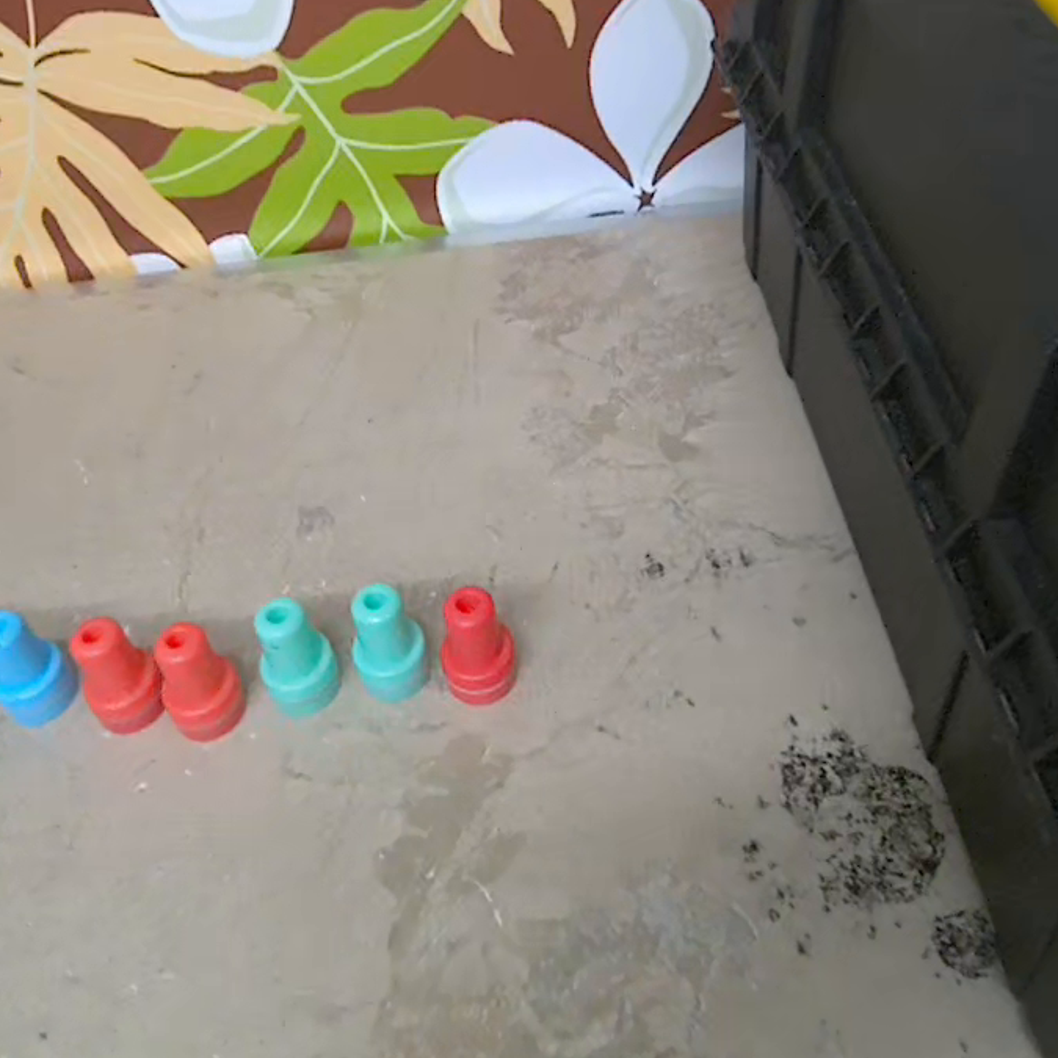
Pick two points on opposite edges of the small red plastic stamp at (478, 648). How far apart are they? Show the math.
Real size: about 4.0 cm
Endpoints: (478, 586), (478, 704)
Size in the image = 704 - 586 = 118 px
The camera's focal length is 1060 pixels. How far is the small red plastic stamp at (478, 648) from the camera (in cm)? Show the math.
Depth = focal length * real size / size in the image = 1060 * 4.0 / 118 = 35.9 cm
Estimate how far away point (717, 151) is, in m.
0.588
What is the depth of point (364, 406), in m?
0.484
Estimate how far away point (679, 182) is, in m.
0.600
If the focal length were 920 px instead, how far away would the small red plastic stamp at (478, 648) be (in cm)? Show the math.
Depth = focal length * real size / size in the image = 920 * 4.0 / 118 = 31.2 cm
